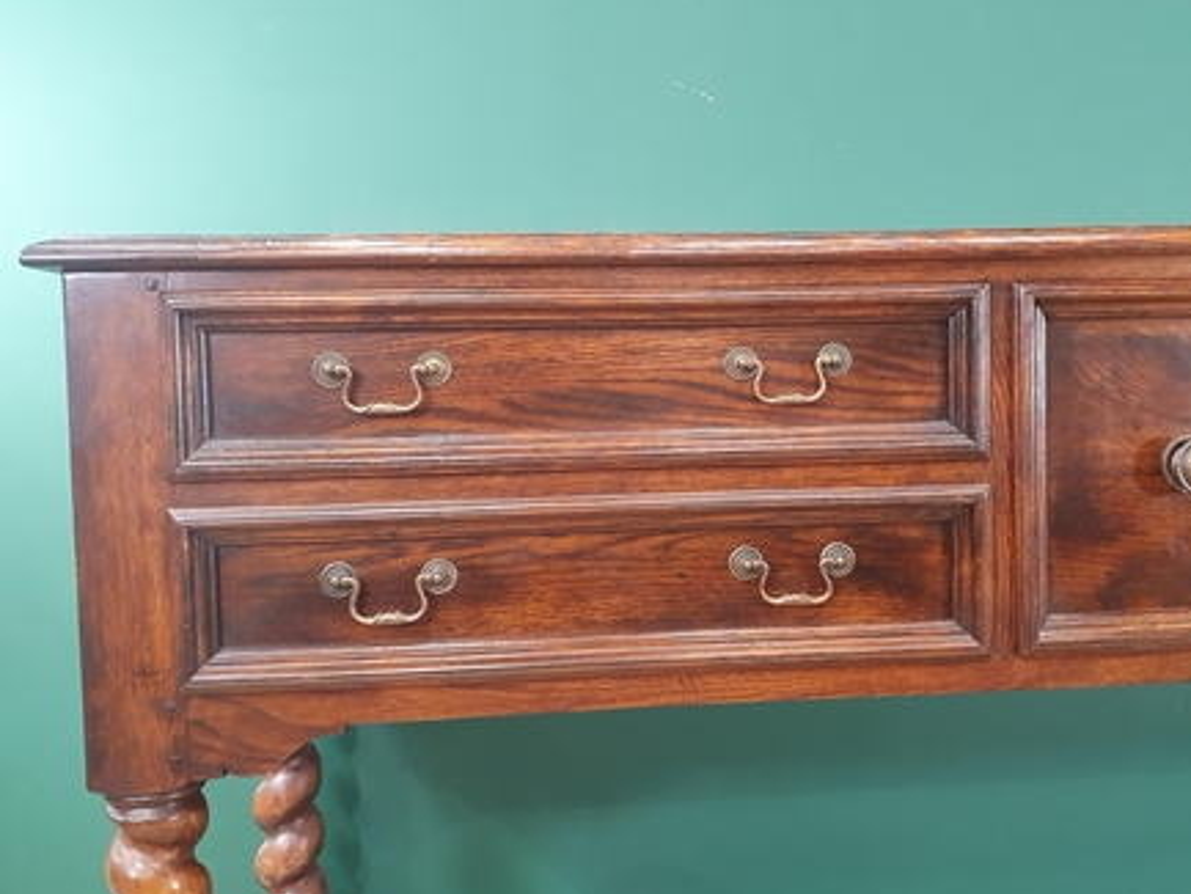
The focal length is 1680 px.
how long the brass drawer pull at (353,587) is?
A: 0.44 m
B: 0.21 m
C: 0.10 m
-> C
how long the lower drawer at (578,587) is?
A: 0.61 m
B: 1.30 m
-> A
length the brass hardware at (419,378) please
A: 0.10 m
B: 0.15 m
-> A
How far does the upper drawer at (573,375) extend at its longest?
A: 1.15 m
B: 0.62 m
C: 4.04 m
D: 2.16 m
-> B
